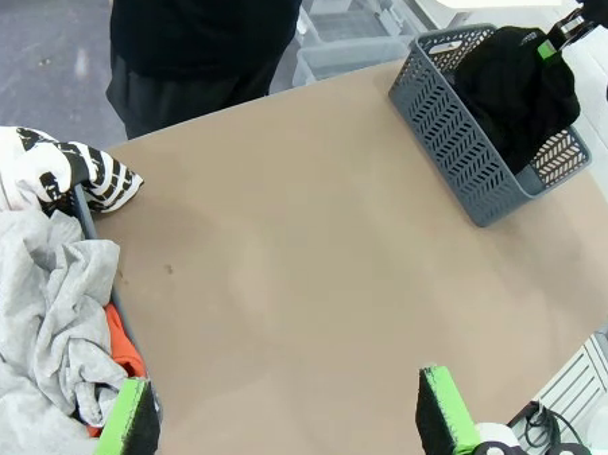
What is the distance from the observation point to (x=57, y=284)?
1.181 ft

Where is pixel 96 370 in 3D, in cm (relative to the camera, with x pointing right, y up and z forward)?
(-16.3, -11.4, 34.9)

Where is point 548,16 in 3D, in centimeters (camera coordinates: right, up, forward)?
(102.8, 87.7, 173.2)

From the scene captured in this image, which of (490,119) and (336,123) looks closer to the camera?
(490,119)

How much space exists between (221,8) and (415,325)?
532 mm

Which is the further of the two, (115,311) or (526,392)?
(526,392)

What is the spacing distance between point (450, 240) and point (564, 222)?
0.275 metres

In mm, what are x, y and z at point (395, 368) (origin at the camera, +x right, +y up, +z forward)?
(119, -181, 603)

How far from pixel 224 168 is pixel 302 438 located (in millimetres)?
361

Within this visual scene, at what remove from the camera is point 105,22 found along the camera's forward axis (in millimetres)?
1767

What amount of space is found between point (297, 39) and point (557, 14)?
112.2 centimetres

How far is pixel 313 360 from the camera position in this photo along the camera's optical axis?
577mm

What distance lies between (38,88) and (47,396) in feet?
5.225

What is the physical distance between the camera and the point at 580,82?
1.736m

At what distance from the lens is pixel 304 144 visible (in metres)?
0.701

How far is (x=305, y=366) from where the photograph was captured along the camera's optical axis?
57.1cm

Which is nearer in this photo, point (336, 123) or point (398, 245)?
point (398, 245)

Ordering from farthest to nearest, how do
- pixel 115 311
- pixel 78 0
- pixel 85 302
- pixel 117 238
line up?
1. pixel 78 0
2. pixel 117 238
3. pixel 115 311
4. pixel 85 302

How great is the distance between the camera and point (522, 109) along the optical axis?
0.644 m

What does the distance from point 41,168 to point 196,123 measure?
266mm

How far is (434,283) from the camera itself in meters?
0.670

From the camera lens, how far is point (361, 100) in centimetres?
77.1

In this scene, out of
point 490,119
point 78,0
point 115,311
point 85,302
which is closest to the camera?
point 85,302
